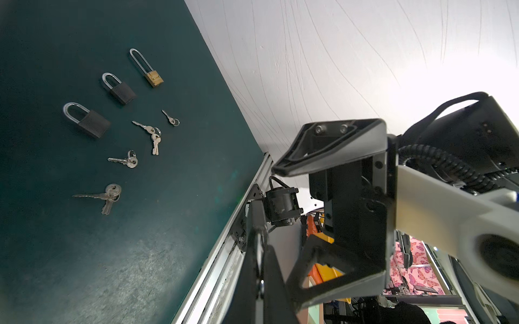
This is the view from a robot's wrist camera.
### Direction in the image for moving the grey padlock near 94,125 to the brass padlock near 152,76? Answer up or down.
up

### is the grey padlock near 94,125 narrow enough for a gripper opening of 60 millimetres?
Yes

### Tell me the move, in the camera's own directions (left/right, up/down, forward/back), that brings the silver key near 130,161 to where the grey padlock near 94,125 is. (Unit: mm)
left 28 / up 49 / back 34

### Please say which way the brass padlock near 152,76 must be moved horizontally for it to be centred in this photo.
right

